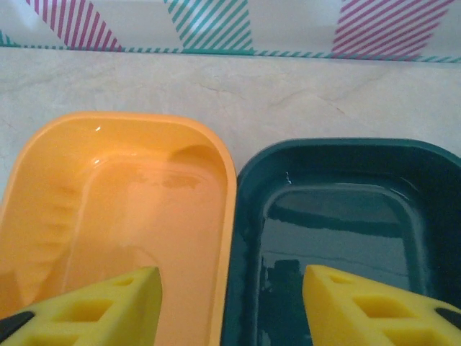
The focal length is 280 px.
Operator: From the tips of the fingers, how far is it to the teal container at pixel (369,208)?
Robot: Approximately 0.19 metres
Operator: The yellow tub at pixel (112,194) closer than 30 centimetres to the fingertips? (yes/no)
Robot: Yes
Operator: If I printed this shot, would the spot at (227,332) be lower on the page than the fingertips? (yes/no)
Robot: Yes
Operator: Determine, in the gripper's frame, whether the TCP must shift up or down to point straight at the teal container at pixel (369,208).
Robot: Down
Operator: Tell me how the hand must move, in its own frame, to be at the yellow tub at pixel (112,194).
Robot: Left by 0.12 metres / down by 0.07 metres / forward by 0.18 metres
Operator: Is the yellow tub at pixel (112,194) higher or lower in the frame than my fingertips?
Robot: Higher
